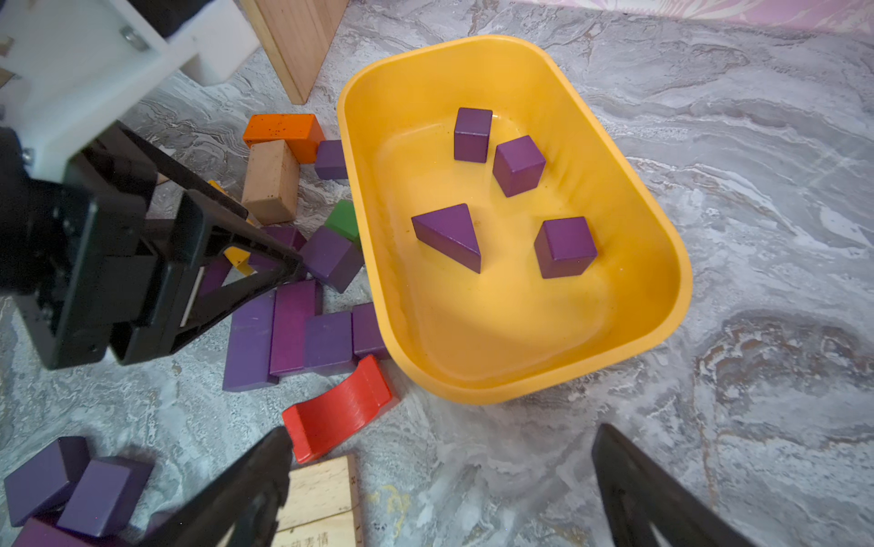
Relative to where the jaws point in the wrist view, the tan wooden block @ <274, 169> is 4.3 cm up.
The lateral shift required before the jaws line up with the purple brick @ <520, 162> is 6.1 cm to the right.
The distance from the fingertips to the yellow-orange storage bin @ <502, 333> is 12.3 cm.
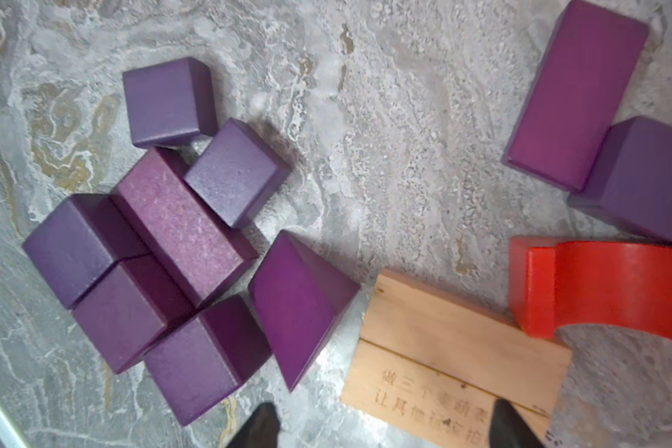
Relative to where the jaws point in the wrist view, the purple brick @ <82, 239> is 1.1 cm up.
The lateral shift required before the jaws line up with the purple brick @ <82, 239> is 11.2 cm to the left.
The distance from the fingertips to the purple bar @ <201, 251> is 10.0 cm.
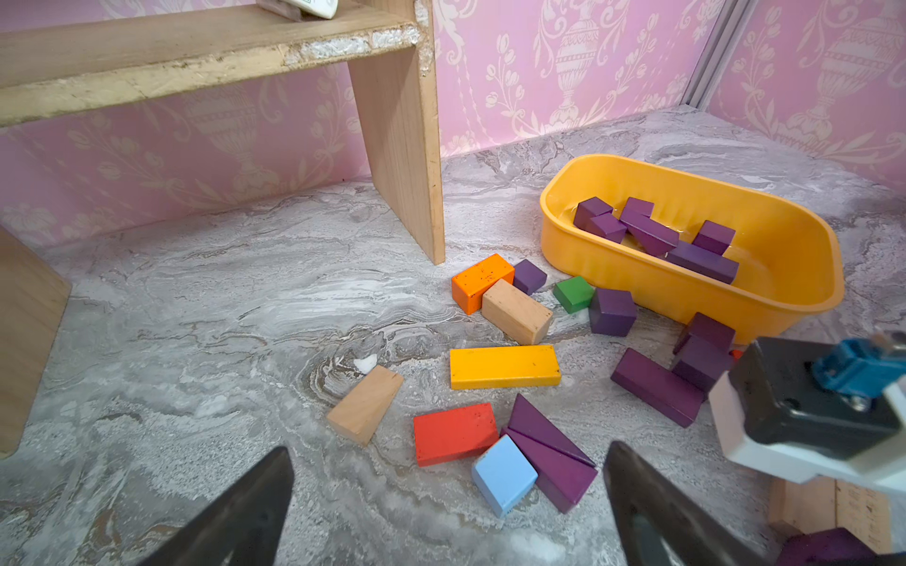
The lateral shift required before the jaws line up with the light blue block @ <505, 476> is 3.5 cm to the right.
The distance from the fingertips to the tan block @ <511, 309> is 20.0 cm.
